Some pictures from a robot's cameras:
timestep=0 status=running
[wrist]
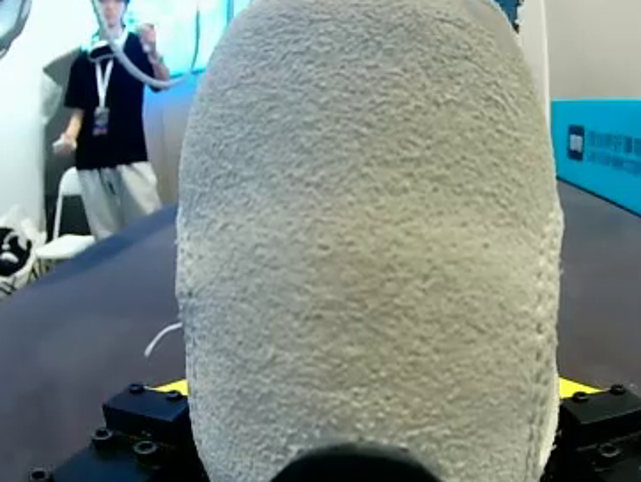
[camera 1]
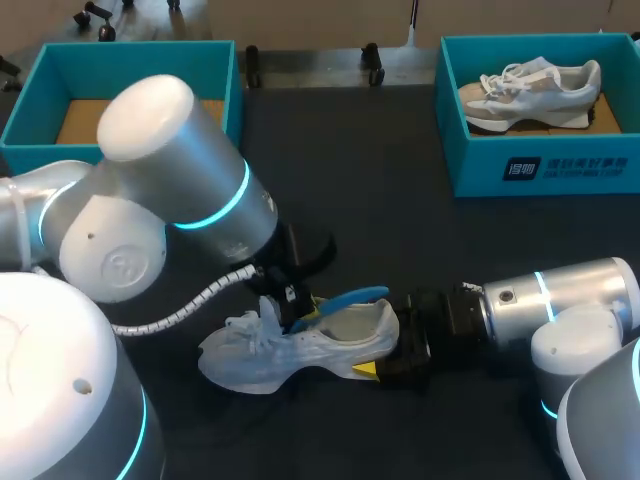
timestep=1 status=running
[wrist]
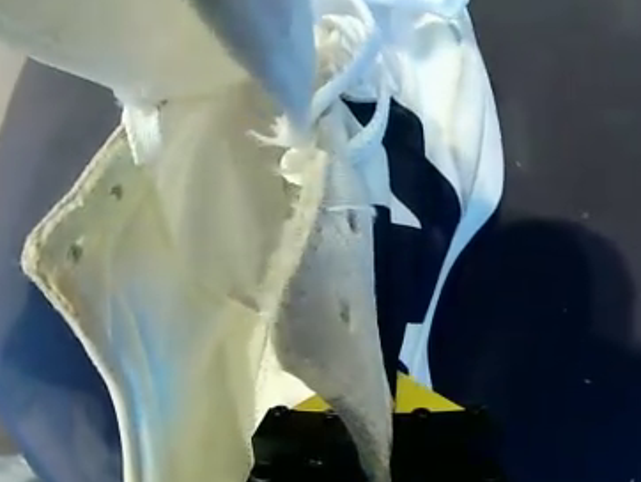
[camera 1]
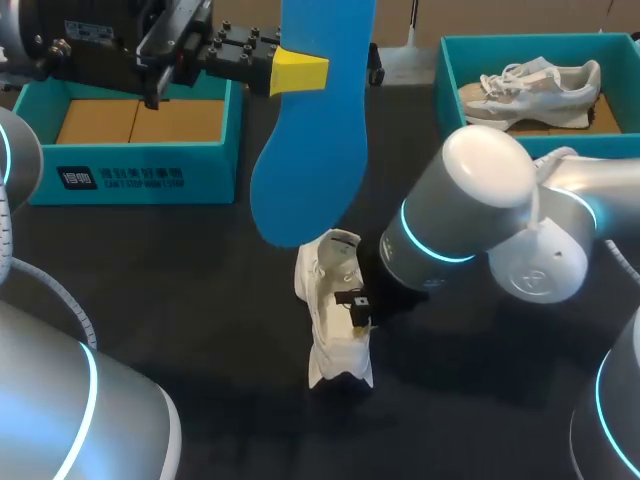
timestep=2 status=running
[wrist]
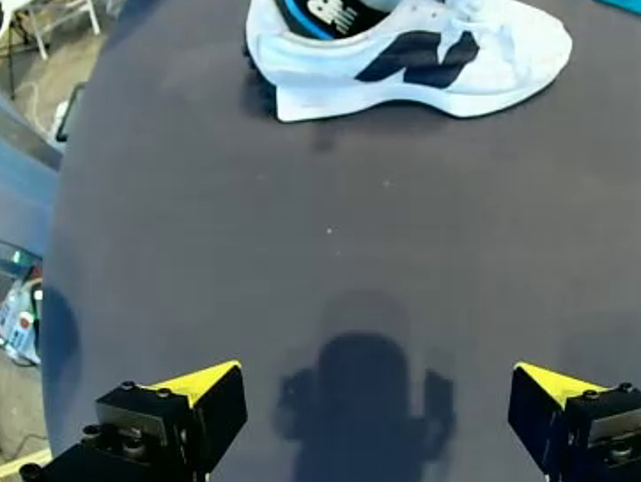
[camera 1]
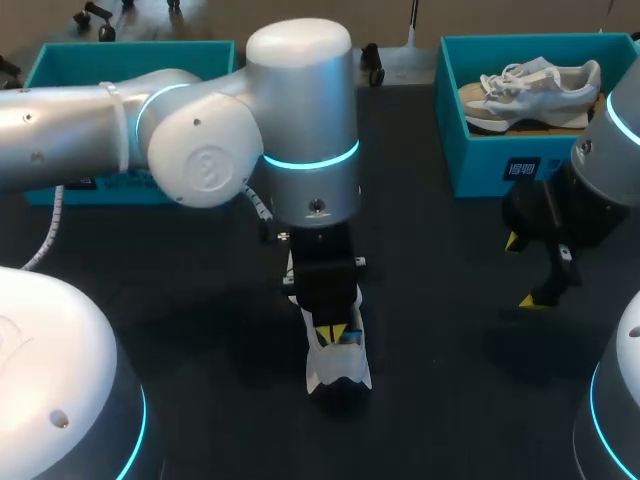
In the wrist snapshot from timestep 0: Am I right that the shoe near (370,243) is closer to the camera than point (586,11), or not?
Yes
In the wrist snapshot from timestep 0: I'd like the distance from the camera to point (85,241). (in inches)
64.0
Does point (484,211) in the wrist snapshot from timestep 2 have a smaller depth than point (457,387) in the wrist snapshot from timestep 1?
No
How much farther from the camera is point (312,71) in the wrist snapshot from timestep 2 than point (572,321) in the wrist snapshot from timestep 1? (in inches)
5.4
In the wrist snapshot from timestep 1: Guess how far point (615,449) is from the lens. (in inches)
4.0
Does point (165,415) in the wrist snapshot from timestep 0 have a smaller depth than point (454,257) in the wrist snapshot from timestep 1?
Yes
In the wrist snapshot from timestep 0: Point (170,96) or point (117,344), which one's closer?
point (117,344)
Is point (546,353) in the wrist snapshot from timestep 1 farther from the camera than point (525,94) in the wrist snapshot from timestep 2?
No
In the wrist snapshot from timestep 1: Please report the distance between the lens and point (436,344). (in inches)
5.6
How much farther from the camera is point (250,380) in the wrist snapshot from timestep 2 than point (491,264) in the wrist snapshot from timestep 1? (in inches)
5.5
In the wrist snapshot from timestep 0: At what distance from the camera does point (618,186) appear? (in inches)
14.1
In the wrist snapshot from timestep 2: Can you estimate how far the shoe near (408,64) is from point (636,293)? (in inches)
11.1
